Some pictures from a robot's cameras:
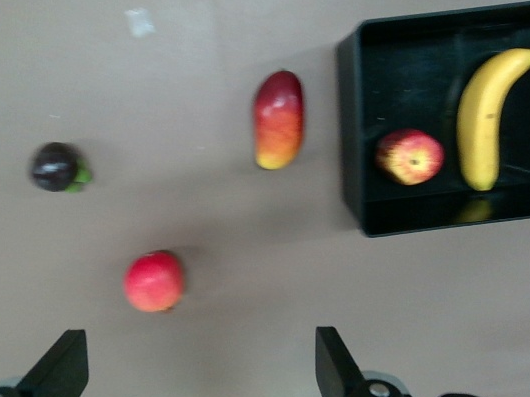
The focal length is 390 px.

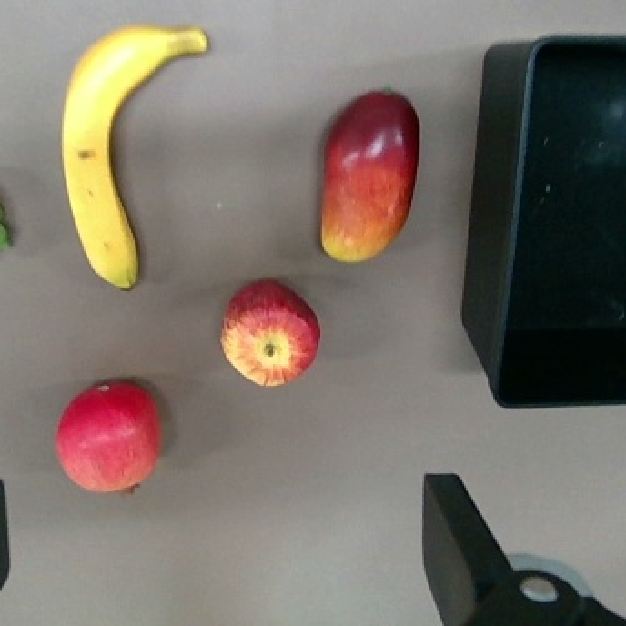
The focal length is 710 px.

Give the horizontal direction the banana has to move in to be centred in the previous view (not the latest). left
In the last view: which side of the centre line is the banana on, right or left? left
